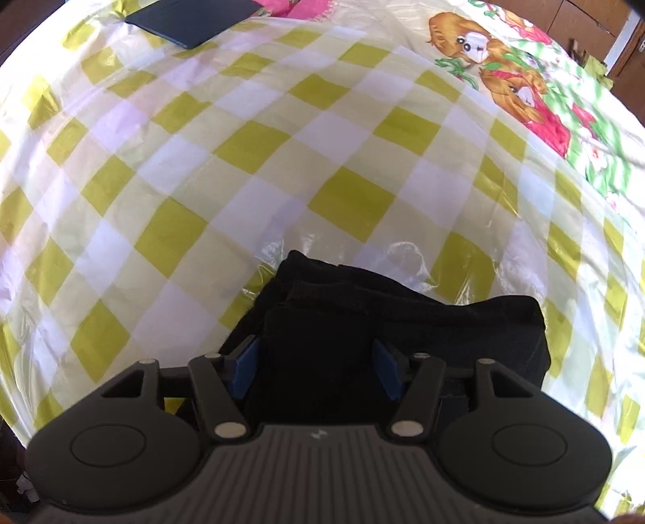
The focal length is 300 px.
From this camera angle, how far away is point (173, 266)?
0.215 meters

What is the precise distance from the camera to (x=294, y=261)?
20.2cm

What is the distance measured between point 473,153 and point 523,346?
21.9 cm

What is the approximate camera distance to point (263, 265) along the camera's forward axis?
0.723 ft

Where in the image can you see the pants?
[383, 322]

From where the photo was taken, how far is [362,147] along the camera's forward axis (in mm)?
267

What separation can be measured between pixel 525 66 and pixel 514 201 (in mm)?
399

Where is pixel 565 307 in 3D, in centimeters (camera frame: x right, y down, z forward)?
(24.4, 3.8, 22.0)

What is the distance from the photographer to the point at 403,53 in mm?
335

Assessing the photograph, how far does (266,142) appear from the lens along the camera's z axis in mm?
261

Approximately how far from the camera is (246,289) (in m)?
0.214

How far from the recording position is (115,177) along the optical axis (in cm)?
24.4

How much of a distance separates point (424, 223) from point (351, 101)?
0.535ft

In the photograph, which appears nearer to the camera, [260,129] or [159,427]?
[159,427]

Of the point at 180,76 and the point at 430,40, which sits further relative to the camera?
the point at 430,40

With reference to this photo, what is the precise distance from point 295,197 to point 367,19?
0.399m

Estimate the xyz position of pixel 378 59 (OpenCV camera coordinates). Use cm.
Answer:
(8.0, -27.8, 32.3)

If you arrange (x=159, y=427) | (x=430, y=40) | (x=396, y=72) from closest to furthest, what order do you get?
(x=159, y=427), (x=396, y=72), (x=430, y=40)
